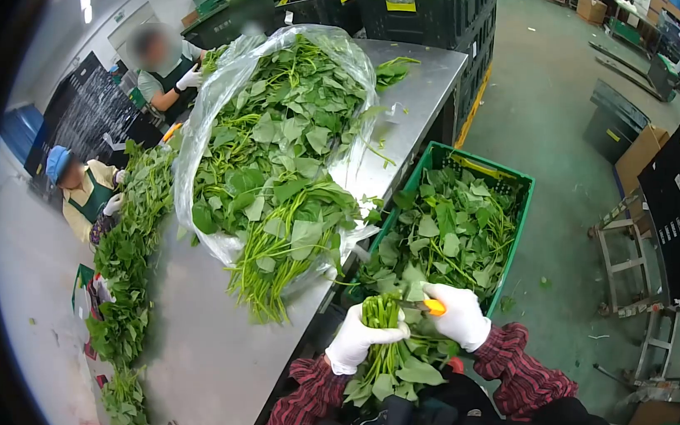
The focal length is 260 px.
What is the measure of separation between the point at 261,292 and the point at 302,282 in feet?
0.299

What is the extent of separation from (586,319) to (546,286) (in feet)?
1.116

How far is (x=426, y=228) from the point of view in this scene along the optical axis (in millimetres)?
677

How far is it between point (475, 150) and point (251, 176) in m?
1.373

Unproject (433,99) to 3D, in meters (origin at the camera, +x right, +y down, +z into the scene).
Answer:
(0.255, -0.328, 0.644)

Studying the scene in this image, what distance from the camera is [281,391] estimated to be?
439 millimetres

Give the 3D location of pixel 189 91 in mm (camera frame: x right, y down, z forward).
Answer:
(-885, -672, 1148)

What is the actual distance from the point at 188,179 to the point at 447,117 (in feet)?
3.390

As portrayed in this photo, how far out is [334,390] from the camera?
0.303 meters

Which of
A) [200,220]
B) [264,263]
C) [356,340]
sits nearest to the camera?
[356,340]

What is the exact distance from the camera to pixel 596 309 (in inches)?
30.58

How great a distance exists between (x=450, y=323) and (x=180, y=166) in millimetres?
678

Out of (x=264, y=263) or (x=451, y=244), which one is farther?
(x=451, y=244)

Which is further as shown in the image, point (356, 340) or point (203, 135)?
point (203, 135)

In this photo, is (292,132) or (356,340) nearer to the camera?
(356,340)

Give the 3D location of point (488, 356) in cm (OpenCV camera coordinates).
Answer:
(20.1, 20.6, 27.4)

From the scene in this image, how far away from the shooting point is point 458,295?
12.51 inches

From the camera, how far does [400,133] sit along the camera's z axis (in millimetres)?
619

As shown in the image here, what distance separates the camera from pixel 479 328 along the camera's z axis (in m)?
0.292

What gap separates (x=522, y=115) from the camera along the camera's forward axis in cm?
139.9

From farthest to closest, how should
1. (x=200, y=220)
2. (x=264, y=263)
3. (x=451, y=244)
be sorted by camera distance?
(x=451, y=244), (x=200, y=220), (x=264, y=263)

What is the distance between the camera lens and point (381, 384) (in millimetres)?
294

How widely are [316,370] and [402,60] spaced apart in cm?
90.5
